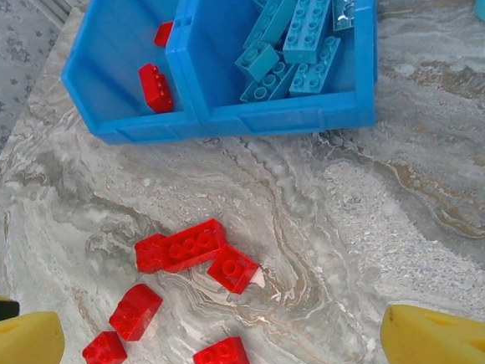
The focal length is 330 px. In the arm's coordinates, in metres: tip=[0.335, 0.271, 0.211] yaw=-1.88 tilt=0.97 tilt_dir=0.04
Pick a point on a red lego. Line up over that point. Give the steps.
Red lego: at (223, 363)
Spot straight below the gripper: (335, 341)
Error right in the picture ~ -0.087 m
Error up in the picture ~ -0.014 m
Picture right, in the arm's axes = (cos(yaw), sin(yaw)) = (cos(-1.88), sin(-1.88)) = (-0.304, -0.953)
Picture up, in the arm's axes = (-sin(yaw), cos(yaw)) = (0.953, -0.304)
Move = error right * picture right + error up * picture up = -0.087 * (-0.304, -0.953) + (-0.014) * (0.953, -0.304) = (0.013, 0.087) m
Goal = tip + move = (0.335, 0.271) + (0.013, 0.087) = (0.348, 0.358) m
Length of the move = sqrt(0.013**2 + 0.087**2) = 0.088 m
Lined up before the move (within 0.02 m)? 0.088 >= 0.02, so no
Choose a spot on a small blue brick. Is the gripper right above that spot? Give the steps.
Small blue brick: at (307, 30)
Spot straight below the gripper: (335, 341)
Error right in the picture ~ 0.028 m, after correcting for the viewing angle (in raw pixels, the point is left of the landing spot)
Error up in the picture ~ 0.265 m
Picture right, in the arm's axes = (cos(yaw), sin(yaw)) = (cos(-1.88), sin(-1.88)) = (-0.304, -0.953)
Picture up, in the arm's axes = (-sin(yaw), cos(yaw)) = (0.953, -0.304)
Move = error right * picture right + error up * picture up = 0.028 * (-0.304, -0.953) + 0.265 * (0.953, -0.304) = (0.244, -0.107) m
Goal = tip + move = (0.335, 0.271) + (0.244, -0.107) = (0.579, 0.164) m
Length of the move = sqrt(0.244**2 + (-0.107)**2) = 0.266 m
Lined up (within 0.02 m)? 0.266 >= 0.02, so no
